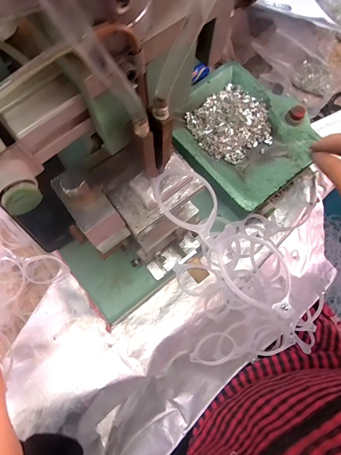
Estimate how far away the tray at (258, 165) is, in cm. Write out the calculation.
Endpoints: (199, 82), (287, 184)
Real size: about 18.8 cm
Size in the image = sqrt((287 - 199)^2 + (184 - 82)^2) = 135 px
Focal length: about 280 px
Distance from the camera = focal length * real size / size in the image = 280 * 18.8 / 135 = 39.0 cm
